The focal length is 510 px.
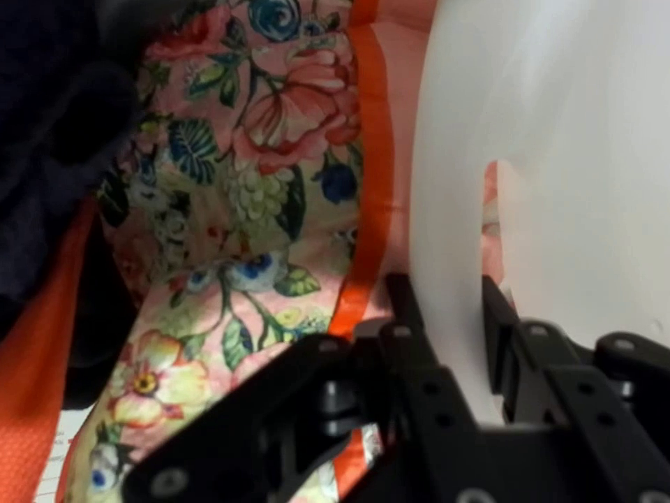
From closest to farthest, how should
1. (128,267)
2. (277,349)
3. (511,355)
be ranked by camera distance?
(511,355), (277,349), (128,267)

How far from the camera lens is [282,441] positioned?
0.325ft

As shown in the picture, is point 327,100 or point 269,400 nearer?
point 269,400

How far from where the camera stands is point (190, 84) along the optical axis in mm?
222

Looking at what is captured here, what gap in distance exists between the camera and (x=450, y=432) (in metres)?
0.085

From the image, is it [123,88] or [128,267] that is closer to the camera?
[123,88]

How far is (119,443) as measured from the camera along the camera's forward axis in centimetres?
17.7

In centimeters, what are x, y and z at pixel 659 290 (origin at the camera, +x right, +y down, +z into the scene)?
(12.0, 1.5, 18.8)

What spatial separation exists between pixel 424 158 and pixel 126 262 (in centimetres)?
17.0

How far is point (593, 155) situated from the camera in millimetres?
183

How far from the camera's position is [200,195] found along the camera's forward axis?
22.7 cm

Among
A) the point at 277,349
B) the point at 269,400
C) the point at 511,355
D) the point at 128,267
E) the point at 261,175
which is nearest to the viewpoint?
the point at 269,400

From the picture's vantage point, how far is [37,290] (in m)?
0.202

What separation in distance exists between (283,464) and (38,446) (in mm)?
120

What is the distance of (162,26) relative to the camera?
0.756 feet

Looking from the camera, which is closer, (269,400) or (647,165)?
(269,400)

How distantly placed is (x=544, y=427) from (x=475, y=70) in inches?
3.67

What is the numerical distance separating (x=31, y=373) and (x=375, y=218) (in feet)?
0.430

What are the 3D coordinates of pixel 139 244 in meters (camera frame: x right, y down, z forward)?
(-0.095, -0.004, 0.251)

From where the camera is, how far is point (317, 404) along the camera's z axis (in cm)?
11.4

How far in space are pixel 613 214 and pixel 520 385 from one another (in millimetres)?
96

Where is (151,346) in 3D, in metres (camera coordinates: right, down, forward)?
(-0.066, 0.034, 0.184)

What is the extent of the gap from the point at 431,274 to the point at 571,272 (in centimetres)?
7.0
